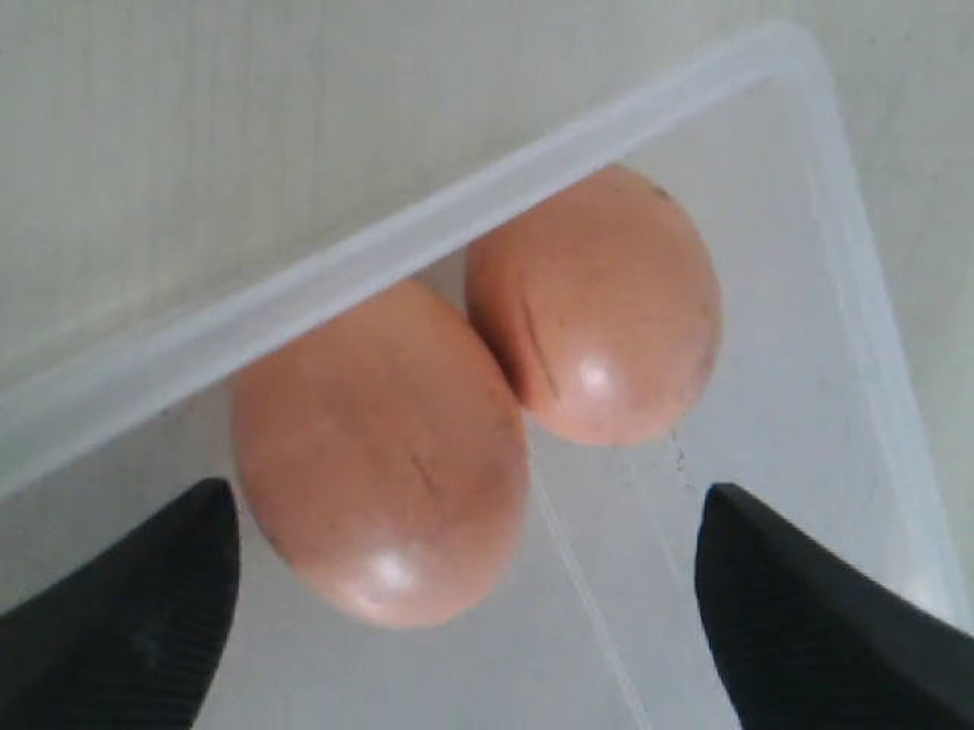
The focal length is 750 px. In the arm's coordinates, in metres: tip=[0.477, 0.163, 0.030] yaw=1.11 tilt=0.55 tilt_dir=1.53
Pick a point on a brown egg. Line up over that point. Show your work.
Brown egg: at (381, 441)
Where the gripper would land: (480, 531)
Gap right in the picture: about -0.021 m
Gap up in the picture: about 0.020 m
Picture right, in the arm's axes = (cos(yaw), sin(yaw)) = (cos(1.11), sin(1.11)) = (0.445, 0.896)
Picture up, in the arm's axes = (-sin(yaw), cos(yaw)) = (-0.896, 0.445)
Move = gap right * picture right + gap up * picture up = -0.021 * (0.445, 0.896) + 0.020 * (-0.896, 0.445) = (-0.027, -0.010) m
Goal = tip + move = (0.477, 0.163) + (-0.027, -0.010) = (0.450, 0.153) m
Distance to move = sqrt((-0.027)^2 + (-0.010)^2) = 0.029 m
Lined up before moving (within 0.02 m)? 0.029 >= 0.02, so no
